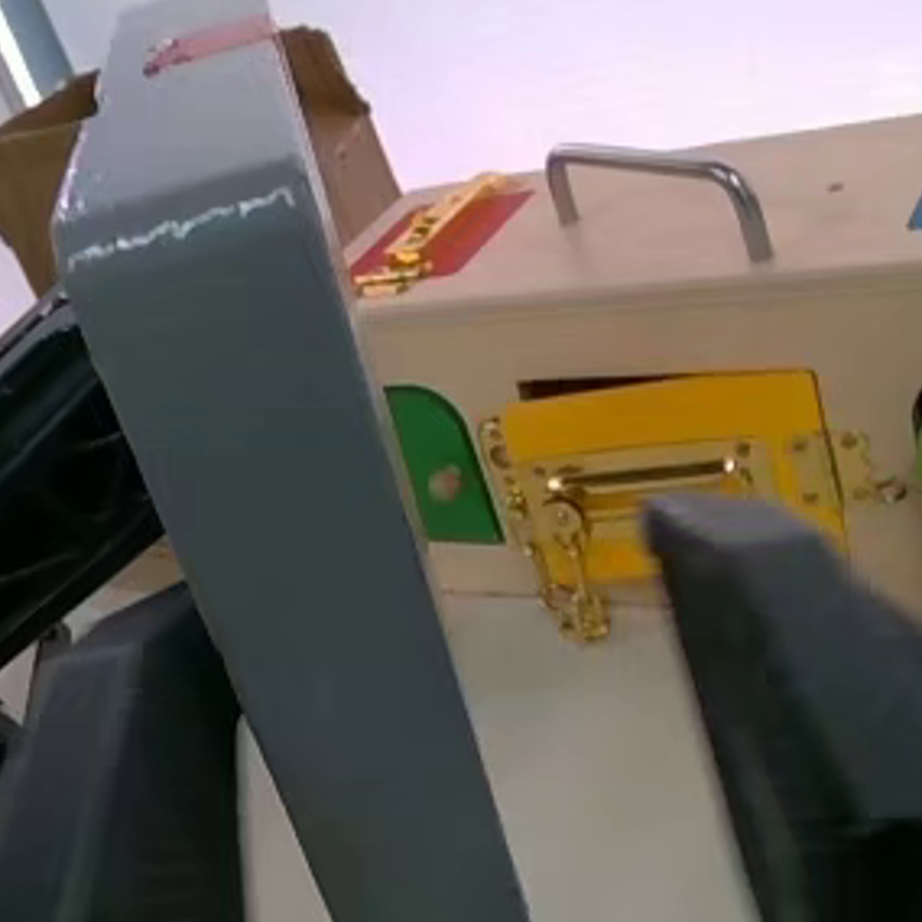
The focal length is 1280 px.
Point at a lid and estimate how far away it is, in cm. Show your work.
Location: (287, 670)
Edge pixels: (170, 532), (398, 468)
Size in the image = √((398 - 170)² + (532 - 468)²) = 237 px
Actual size ≈ 1.6 cm
Depth = focal length · actual size / size in the image = 1280 · 1.6 / 237 = 8.6 cm
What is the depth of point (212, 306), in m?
0.079
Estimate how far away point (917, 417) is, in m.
0.371
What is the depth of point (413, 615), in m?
0.092
